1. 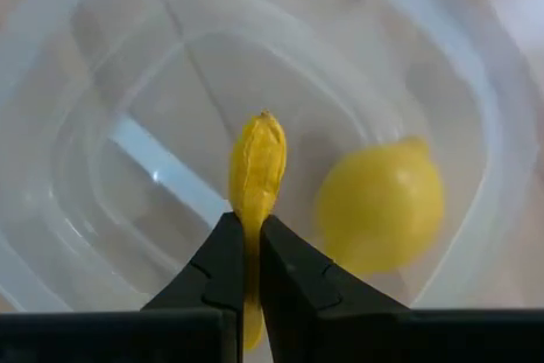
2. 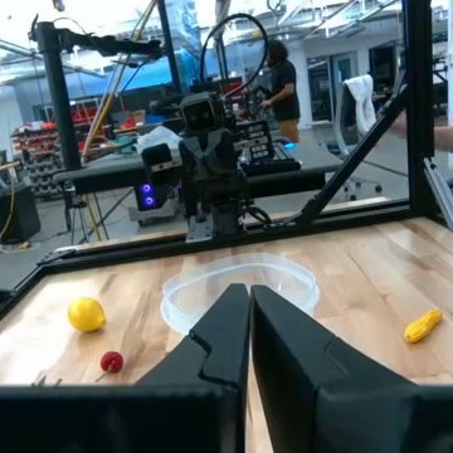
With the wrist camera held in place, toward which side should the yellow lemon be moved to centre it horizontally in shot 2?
right

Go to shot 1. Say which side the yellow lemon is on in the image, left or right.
right

